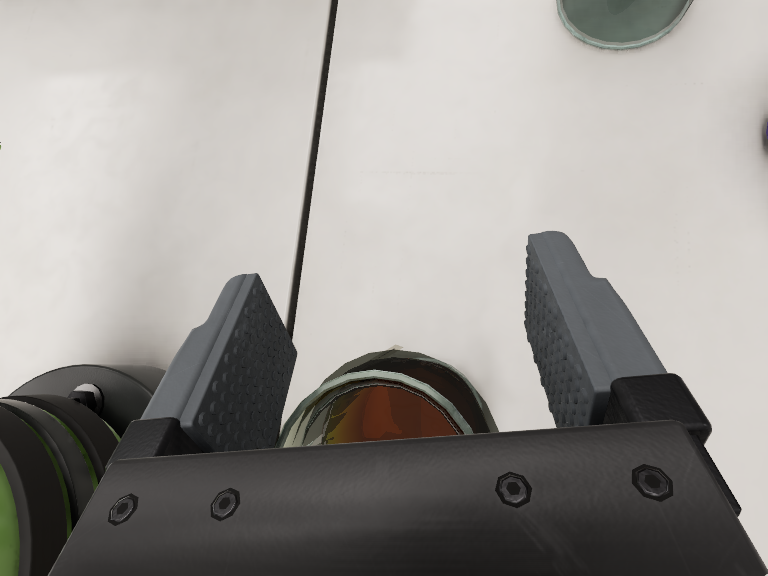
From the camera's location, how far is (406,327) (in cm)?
28.5

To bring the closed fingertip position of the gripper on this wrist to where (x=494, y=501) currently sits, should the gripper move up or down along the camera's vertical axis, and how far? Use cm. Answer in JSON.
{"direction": "down", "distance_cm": 2.5}

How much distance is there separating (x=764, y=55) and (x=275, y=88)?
1.154 ft

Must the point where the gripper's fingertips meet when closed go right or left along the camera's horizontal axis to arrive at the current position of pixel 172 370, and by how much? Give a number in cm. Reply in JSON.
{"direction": "left", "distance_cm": 5.5}

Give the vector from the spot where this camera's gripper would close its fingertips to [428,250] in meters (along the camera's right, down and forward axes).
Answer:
(0.027, -0.031, 0.161)

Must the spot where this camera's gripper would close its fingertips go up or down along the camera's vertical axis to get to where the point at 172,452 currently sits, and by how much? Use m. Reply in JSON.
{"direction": "down", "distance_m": 0.029}

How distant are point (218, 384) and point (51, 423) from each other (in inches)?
7.18

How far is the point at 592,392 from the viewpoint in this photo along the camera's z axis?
7.5cm

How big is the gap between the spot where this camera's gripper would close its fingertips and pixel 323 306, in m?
0.17

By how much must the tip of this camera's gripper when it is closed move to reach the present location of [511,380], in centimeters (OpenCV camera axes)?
(7.8, 5.6, 13.5)

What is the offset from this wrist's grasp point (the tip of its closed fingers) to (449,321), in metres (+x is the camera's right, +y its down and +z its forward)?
(0.040, 0.019, 0.149)

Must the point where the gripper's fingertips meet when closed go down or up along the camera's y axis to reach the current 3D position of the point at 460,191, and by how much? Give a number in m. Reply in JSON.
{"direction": "up", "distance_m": 0.074}

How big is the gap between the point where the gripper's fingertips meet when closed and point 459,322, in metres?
0.16

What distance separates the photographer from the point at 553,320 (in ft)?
0.32

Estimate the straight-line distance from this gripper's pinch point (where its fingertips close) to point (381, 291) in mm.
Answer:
162

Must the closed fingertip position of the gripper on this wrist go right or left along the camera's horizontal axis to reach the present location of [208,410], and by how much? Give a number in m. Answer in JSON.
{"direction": "left", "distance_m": 0.044}

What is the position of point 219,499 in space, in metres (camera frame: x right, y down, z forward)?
(-0.026, 0.033, 0.064)

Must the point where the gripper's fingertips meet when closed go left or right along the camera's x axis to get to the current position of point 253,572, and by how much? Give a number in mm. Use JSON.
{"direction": "left", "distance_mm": 22}

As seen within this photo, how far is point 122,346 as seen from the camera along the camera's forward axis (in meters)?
0.32

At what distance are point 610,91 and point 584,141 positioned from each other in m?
0.04
